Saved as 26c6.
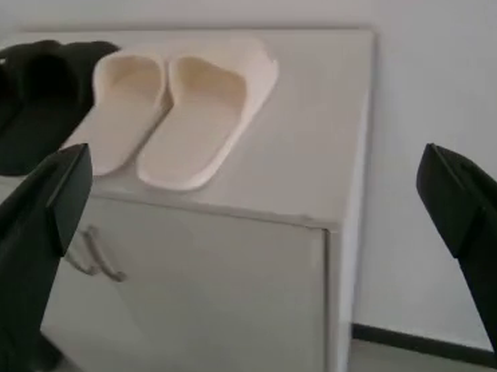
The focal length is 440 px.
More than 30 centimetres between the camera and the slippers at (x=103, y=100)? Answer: yes
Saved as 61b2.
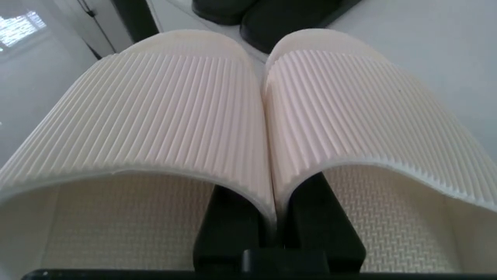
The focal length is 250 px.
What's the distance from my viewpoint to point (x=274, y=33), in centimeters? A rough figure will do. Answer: approx. 35 centimetres
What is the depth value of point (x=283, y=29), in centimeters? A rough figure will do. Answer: approx. 35 centimetres
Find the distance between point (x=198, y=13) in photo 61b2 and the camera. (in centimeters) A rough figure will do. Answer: approx. 40 centimetres
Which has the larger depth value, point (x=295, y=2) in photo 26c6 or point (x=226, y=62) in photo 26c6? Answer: point (x=295, y=2) in photo 26c6
